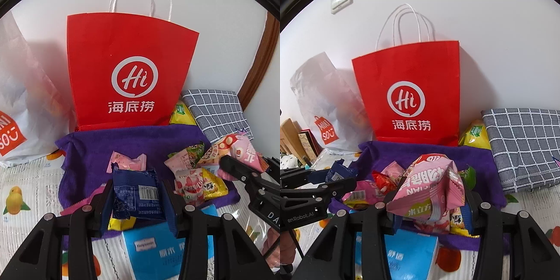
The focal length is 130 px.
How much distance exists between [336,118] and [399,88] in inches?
7.43

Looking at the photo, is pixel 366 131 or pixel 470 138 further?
pixel 366 131

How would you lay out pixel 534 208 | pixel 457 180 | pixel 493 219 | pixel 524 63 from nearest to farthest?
pixel 493 219 < pixel 457 180 < pixel 534 208 < pixel 524 63

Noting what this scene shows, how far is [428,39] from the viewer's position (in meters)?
0.27

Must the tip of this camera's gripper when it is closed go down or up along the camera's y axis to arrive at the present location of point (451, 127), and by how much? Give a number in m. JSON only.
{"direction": "up", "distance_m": 0.072}

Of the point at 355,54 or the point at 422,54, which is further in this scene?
the point at 355,54

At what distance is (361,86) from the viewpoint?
26.9 cm

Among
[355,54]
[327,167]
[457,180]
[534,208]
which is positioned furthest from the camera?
[327,167]

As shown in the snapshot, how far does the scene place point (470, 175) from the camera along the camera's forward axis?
21.7cm

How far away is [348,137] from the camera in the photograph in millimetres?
345

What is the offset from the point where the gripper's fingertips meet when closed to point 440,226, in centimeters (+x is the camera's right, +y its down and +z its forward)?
(1.7, 9.8, 5.4)

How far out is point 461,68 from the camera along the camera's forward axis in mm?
300

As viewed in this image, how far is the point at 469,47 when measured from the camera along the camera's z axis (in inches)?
10.18

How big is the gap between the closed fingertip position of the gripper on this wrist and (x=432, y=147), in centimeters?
20.3

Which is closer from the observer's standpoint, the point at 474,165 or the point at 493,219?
the point at 493,219

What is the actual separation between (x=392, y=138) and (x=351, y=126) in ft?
0.41

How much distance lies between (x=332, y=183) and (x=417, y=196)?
0.360ft

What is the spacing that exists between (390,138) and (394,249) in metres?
0.28

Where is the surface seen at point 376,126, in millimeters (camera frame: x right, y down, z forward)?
(-118, -36, 344)

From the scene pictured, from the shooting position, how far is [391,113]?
0.999 feet

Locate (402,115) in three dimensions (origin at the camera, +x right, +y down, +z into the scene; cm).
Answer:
(-4.0, -5.6, 30.2)

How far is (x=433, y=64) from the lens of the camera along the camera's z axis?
21.5 cm

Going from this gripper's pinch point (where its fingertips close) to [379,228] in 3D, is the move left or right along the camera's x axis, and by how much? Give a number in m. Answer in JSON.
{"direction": "left", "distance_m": 0.037}

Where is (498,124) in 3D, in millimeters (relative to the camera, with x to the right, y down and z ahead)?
(206, -44, 304)

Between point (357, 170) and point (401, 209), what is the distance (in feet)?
0.89

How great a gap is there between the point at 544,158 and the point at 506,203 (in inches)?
7.63

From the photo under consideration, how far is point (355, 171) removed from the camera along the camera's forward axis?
0.17 meters
